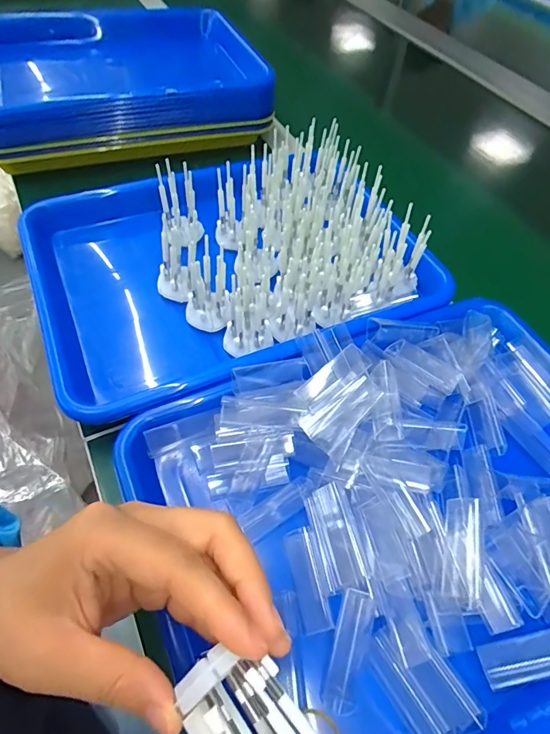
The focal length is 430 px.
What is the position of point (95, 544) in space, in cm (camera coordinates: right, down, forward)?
(-7.0, 6.9, 16.7)

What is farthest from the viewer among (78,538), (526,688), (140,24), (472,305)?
(140,24)

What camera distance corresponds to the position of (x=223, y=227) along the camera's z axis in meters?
0.41

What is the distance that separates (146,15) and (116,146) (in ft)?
0.59

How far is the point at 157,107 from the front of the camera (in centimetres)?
42.7

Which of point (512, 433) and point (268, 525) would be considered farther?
point (512, 433)

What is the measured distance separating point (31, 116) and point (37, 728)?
44.7 cm

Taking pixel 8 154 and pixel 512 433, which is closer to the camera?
pixel 512 433

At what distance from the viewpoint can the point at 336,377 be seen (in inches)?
11.69

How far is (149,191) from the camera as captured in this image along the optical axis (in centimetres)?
40.9

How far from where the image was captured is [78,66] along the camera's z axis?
52.3cm

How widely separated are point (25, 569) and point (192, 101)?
0.45m

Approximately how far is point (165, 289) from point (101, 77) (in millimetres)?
399

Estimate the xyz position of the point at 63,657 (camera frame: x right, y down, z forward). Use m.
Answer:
(-0.079, 0.108, 0.161)

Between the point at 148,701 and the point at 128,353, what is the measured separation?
22.4 centimetres

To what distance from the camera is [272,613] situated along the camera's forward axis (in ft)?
0.56

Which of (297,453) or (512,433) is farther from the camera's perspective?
(512,433)

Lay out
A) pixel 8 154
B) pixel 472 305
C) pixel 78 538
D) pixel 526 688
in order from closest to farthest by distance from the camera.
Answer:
pixel 78 538
pixel 526 688
pixel 472 305
pixel 8 154

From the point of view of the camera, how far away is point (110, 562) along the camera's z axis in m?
0.17

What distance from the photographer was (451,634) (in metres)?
0.24

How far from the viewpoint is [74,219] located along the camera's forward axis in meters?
0.39

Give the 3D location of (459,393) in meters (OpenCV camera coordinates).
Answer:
(0.139, 0.020, 0.324)

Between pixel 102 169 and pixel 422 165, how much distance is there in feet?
5.79
